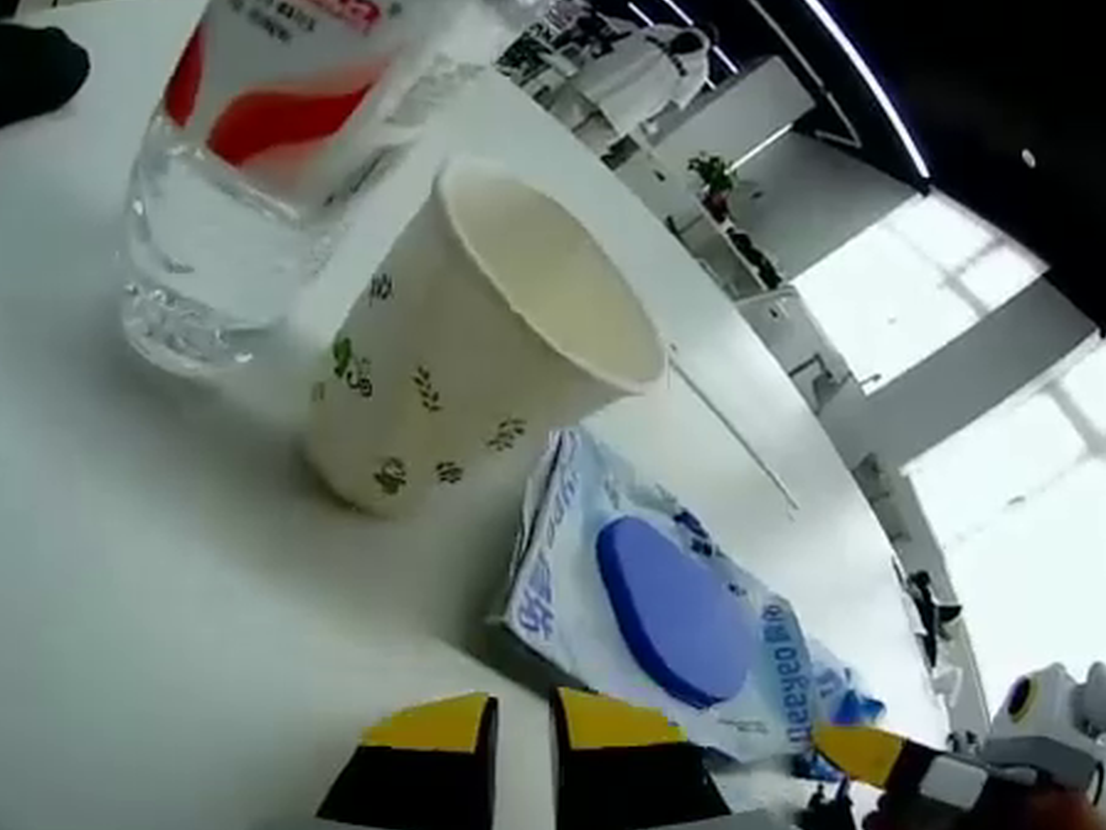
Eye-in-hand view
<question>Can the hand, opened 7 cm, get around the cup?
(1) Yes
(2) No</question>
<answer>(1)</answer>
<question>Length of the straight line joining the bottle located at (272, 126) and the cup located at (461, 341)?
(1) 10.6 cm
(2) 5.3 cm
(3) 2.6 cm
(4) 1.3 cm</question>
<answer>(2)</answer>
